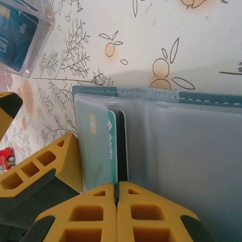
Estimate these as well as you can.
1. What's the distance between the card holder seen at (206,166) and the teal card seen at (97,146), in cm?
5.7 cm
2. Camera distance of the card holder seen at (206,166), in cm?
7.6 cm
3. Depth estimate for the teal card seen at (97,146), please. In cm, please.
11.1 cm
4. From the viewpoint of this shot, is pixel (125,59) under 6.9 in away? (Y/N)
Y
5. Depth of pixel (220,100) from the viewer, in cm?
7.0 cm
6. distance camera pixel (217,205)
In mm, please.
76 mm
